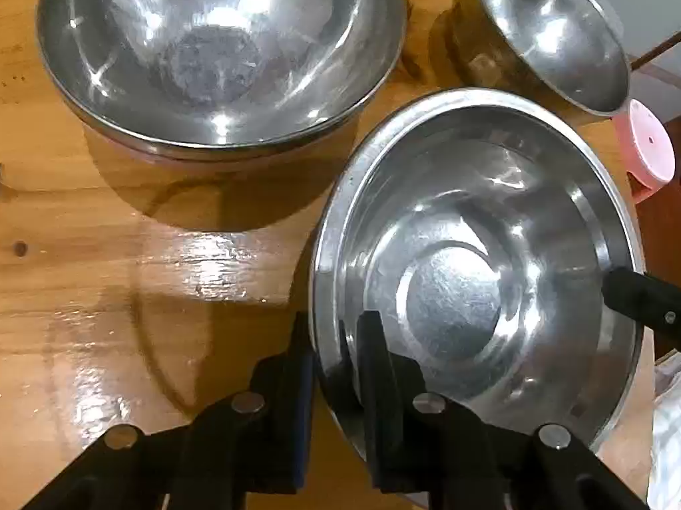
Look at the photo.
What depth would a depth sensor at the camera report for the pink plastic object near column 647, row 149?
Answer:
32.9in.
